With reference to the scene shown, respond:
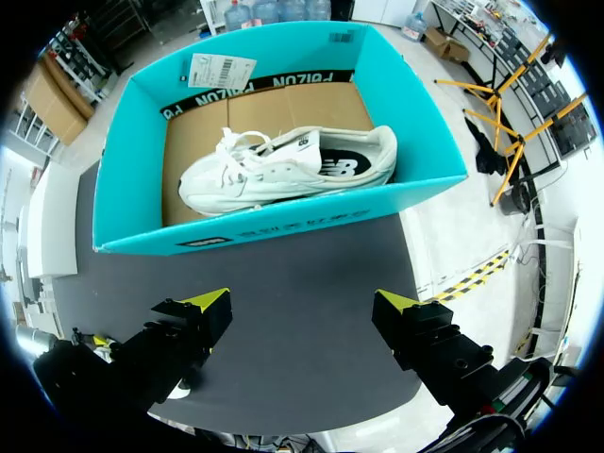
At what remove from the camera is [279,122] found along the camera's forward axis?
0.314 m

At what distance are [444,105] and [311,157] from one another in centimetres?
194.1

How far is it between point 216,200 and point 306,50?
0.918ft

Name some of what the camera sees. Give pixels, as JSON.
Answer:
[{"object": "shoebox", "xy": [283, 232]}]

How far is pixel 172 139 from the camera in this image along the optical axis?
0.997ft

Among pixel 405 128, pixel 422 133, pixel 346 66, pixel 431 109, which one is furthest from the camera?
pixel 346 66

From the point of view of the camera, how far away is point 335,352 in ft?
0.848

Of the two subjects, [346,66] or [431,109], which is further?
[346,66]

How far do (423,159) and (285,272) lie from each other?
0.241 metres

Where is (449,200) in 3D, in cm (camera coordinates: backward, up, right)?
(-110.5, 14.7, 101.9)

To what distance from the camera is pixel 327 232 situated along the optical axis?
0.289 meters

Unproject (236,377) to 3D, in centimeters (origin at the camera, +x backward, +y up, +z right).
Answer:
(-24.7, -26.0, -11.1)

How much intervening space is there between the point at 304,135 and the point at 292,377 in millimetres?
347

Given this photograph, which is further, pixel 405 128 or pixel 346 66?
pixel 346 66

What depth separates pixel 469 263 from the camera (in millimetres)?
1035

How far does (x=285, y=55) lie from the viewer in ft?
0.801

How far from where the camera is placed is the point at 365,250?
28.5 cm

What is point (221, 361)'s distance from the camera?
0.252 m
